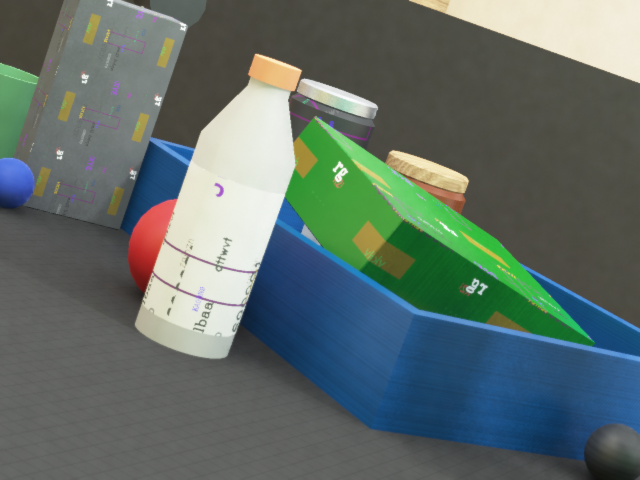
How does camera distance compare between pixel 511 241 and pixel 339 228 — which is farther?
pixel 511 241

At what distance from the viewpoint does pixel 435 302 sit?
101.5cm

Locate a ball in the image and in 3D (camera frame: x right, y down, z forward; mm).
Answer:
(15, 183), at (-225, -42, 1087)

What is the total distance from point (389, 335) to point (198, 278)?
0.12m

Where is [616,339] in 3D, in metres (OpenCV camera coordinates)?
(0.226, 0.076, 1.120)

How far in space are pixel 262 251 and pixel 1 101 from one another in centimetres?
41.1

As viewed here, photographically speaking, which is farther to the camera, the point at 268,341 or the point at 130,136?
the point at 130,136

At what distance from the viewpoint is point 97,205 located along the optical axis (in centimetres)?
115.9

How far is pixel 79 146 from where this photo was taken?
1.14 m

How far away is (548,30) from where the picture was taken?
499.9cm

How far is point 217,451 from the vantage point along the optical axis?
743 millimetres

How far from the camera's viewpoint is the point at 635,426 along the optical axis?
39.35 inches

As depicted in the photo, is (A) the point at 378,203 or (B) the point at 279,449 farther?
(A) the point at 378,203

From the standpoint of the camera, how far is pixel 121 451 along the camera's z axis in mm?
695

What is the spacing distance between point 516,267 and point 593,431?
0.21m

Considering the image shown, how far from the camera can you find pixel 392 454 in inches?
33.25

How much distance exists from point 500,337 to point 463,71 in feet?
2.93

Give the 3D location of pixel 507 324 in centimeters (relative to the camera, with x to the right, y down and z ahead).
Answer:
(13.4, 6.1, 105.3)
